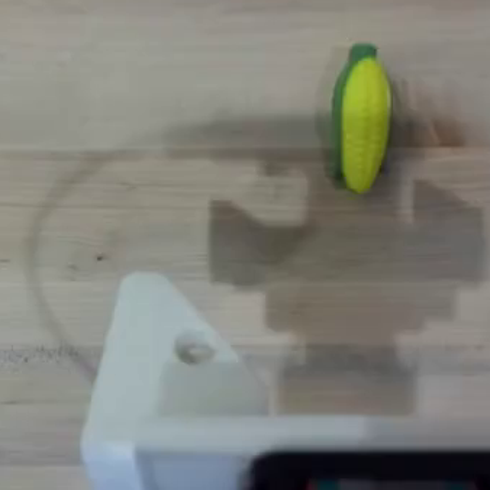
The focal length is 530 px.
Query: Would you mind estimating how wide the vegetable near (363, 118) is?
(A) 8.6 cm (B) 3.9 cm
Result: (B) 3.9 cm
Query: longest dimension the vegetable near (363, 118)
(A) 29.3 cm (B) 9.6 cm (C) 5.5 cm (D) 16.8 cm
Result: (B) 9.6 cm
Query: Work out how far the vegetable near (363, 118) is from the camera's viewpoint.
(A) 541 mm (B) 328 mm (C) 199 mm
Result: (B) 328 mm
